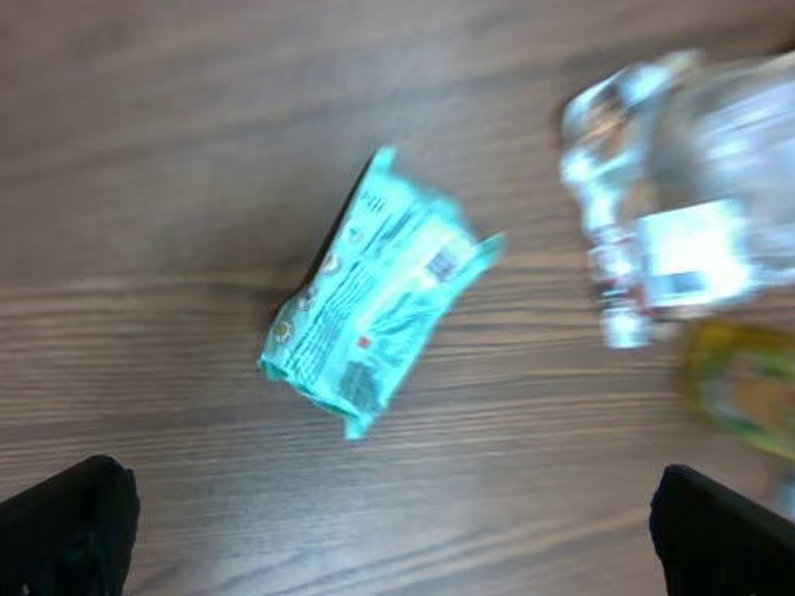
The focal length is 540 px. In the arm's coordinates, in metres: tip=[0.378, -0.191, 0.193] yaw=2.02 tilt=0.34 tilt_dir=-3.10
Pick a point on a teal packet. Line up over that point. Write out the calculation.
Teal packet: at (373, 307)
Going straight down, the gripper lands at: (339, 321)
Offset right in the picture: about 0.017 m
Offset up in the picture: about 0.006 m
Picture right, in the arm's axes = (cos(yaw), sin(yaw)) = (cos(2.02), sin(2.02)) = (-0.434, 0.901)
Picture up, in the arm's axes = (-sin(yaw), cos(yaw)) = (-0.901, -0.434)
Move = offset right * picture right + offset up * picture up = 0.017 * (-0.434, 0.901) + 0.006 * (-0.901, -0.434) = (-0.013, 0.013) m
Goal = tip + move = (0.378, -0.191) + (-0.013, 0.013) = (0.365, -0.178) m
Length of the move = sqrt((-0.013)^2 + 0.013^2) = 0.018 m
Lined up before the move (within 0.02 m)? 0.018 < 0.02, so yes
